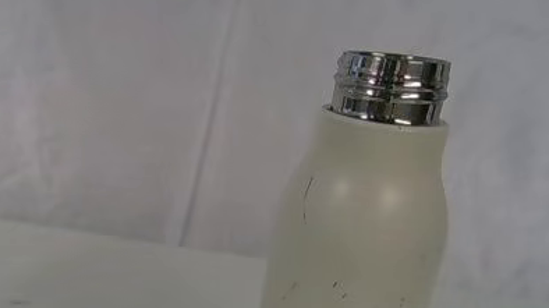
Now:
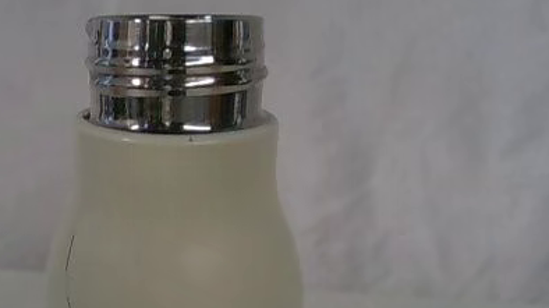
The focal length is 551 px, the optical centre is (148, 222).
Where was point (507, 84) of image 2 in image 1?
out of view
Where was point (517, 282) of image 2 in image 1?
[548, 287]
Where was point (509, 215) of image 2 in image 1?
[547, 228]
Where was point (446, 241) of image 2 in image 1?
[489, 246]
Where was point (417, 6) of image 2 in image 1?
[486, 43]
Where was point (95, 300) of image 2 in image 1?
[340, 214]
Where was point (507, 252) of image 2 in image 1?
[542, 260]
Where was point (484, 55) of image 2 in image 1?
[539, 88]
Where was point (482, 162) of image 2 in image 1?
[528, 180]
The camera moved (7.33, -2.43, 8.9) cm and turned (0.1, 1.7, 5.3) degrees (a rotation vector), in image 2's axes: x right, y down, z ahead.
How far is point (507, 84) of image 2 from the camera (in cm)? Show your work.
Match in image 1: out of view, so can't triangulate
Depth ≈ 44.8 cm
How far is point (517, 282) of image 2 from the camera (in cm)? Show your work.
Match in image 1: (548, 287)
Lens distortion: too large to triangulate
Depth ≈ 50.1 cm
